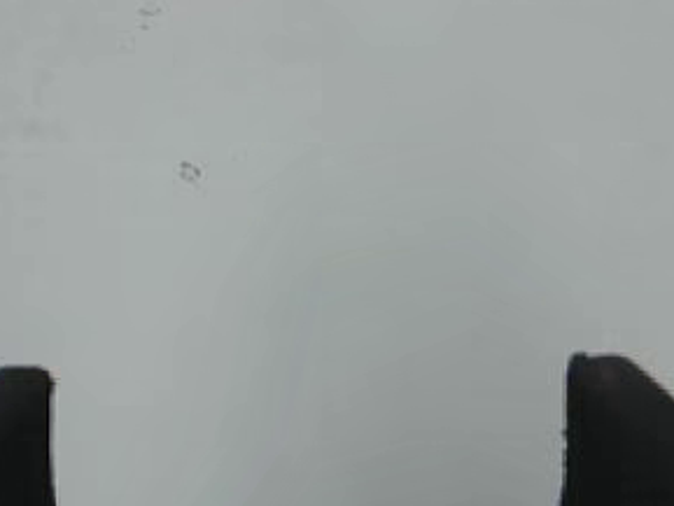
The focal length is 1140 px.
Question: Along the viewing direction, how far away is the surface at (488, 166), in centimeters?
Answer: Looks like 42.3cm.

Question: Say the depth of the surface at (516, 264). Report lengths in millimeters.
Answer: It's roughly 400mm from the lens.

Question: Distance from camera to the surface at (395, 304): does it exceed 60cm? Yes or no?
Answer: no

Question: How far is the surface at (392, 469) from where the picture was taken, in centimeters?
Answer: Roughly 35.3cm.

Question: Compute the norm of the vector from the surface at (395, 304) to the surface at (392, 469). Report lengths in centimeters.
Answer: 5.9cm or so.

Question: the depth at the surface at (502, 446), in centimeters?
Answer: The surface at (502, 446) sits about 36.0cm away.

